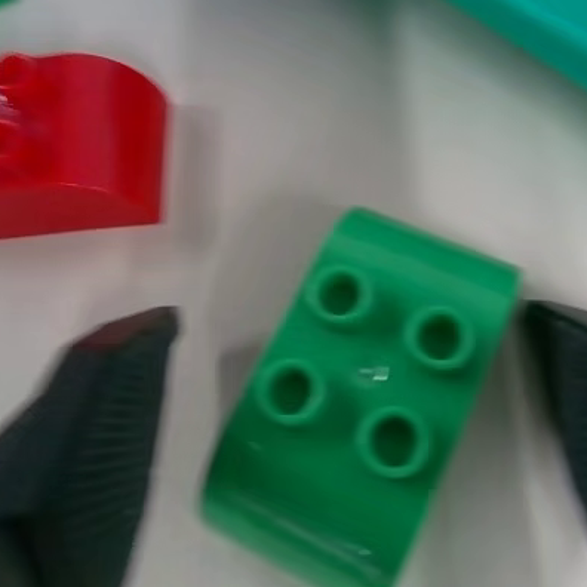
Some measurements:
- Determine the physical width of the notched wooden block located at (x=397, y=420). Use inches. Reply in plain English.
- This image doesn't seem to have a notched wooden block in it.
- Work out how long the four-stud block located at (x=363, y=411) is. Use inches. Reply in plain English.
- I'd put the four-stud block located at (x=363, y=411) at 2.1 inches.
